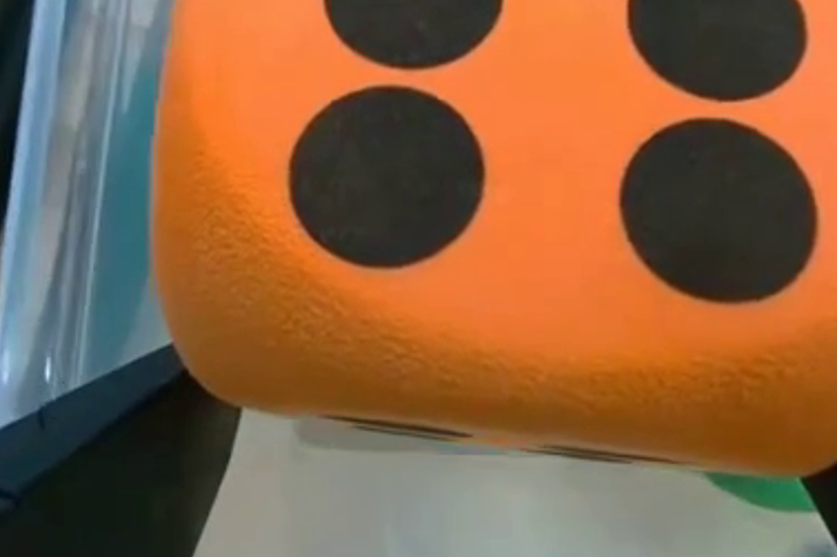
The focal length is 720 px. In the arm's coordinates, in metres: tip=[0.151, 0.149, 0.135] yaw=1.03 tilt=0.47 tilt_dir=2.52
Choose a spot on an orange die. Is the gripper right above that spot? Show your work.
Orange die: at (560, 127)
Spot straight below the gripper: (510, 346)
Error right in the picture: about -0.002 m
Error up in the picture: about 0.022 m
Picture right, in the arm's axes = (cos(yaw), sin(yaw)) = (cos(1.03), sin(1.03)) = (0.515, 0.857)
Picture up, in the arm's axes = (-sin(yaw), cos(yaw)) = (-0.857, 0.515)
Move = error right * picture right + error up * picture up = -0.002 * (0.515, 0.857) + 0.022 * (-0.857, 0.515) = (-0.020, 0.010) m
New position = tip + move = (0.151, 0.149) + (-0.020, 0.010) = (0.131, 0.159) m
Length of the move = sqrt((-0.020)^2 + 0.010^2) = 0.022 m
Lined up (within 0.02 m)? 0.022 >= 0.02, so no
